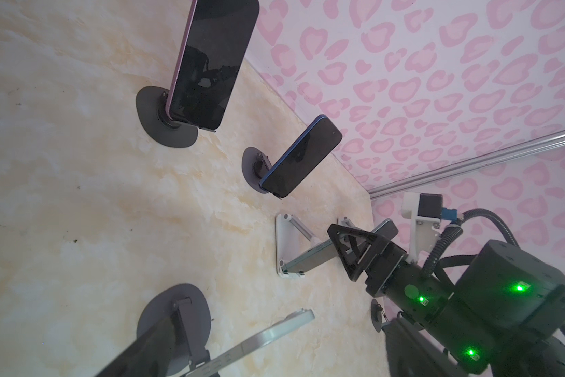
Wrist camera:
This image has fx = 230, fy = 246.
In the left-right direction, the dark stand @ (x=173, y=133) is displaced from the claw by 14.2 centimetres left.
Lining my fingers up with the phone @ (x=321, y=137) takes a sideways move of 6.9 centimetres right.
The approach-axis offset between the TCP and the dark stand @ (x=173, y=133) is 26.2 centimetres.
The along-axis distance from the fingertips to the phone @ (x=321, y=137) works out to 29.8 centimetres.
